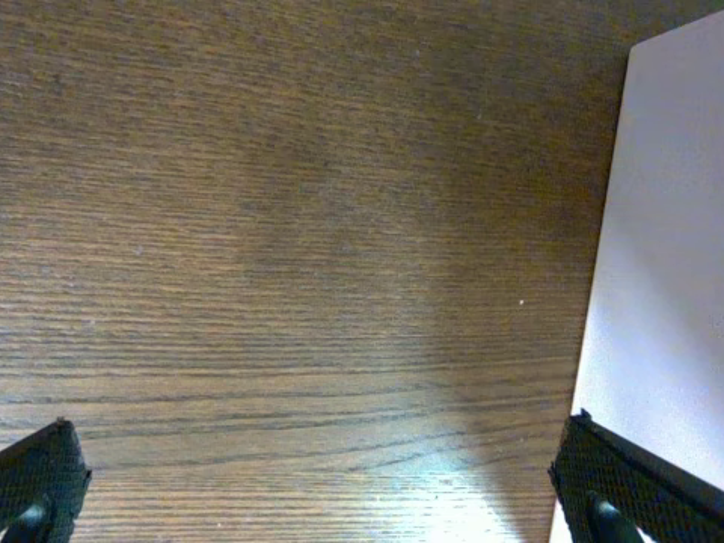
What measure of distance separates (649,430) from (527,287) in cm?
5.4

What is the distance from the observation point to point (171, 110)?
13.4 cm

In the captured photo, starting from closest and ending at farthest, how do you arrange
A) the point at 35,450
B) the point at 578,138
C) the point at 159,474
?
the point at 35,450 < the point at 159,474 < the point at 578,138

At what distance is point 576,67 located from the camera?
6.47 inches

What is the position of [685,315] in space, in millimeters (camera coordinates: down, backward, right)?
(12, -137, 86)

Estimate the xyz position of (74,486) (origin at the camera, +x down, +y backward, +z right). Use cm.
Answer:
(4.1, -8.9, -5.5)

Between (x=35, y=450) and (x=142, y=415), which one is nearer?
(x=35, y=450)

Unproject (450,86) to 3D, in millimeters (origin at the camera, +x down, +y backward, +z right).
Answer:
(-57, -154, 27)

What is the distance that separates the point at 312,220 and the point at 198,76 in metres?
0.05

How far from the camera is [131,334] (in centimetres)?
13.8

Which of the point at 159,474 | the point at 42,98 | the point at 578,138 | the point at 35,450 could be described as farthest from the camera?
the point at 578,138

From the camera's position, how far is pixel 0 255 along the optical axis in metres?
0.13

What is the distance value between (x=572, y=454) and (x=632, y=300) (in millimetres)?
80

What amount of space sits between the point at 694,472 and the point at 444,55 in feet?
0.44

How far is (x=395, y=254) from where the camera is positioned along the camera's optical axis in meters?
0.16

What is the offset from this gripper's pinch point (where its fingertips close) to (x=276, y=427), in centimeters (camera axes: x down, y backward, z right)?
(1.5, -5.8, -1.9)

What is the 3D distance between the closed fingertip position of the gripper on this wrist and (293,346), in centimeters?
5.9

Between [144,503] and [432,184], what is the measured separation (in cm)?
13.3

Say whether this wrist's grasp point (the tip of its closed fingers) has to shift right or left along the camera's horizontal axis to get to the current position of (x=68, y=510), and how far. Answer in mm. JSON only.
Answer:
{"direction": "left", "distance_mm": 46}

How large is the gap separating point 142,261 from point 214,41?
6.6 centimetres

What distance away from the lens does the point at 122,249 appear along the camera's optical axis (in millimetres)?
135

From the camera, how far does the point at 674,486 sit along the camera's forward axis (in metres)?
0.07

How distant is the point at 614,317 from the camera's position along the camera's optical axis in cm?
16.3

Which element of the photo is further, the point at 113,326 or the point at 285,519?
the point at 285,519

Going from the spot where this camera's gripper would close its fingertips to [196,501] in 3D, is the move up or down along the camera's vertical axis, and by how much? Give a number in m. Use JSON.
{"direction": "down", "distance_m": 0.038}

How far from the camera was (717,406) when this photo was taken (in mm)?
126

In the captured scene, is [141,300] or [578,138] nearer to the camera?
[141,300]
